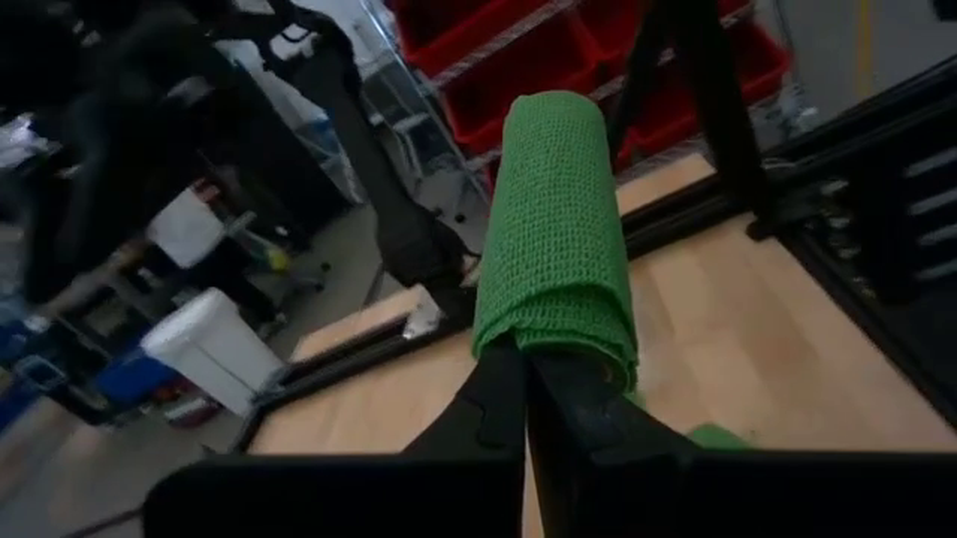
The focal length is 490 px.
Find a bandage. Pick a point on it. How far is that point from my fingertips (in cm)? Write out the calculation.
Where the fingertips would meet: at (526, 357), depth ~ 11.0 cm
Bandage: at (557, 224), depth ~ 11.3 cm
Forward = object depth - fingertip depth = 11.3 - 11.0 = 0.3 cm
Right of the fingertips ~ 0.7 cm
Down from the fingertips ~ -3.0 cm
Total distance = sqrt(forward**2 + right**2 + down**2) = sqrt(0.3**2 + 0.7**2 + (-3.0)**2) = 3.1 cm
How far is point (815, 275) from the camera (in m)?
0.40
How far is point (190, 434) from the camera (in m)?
2.82
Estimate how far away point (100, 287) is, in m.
3.01
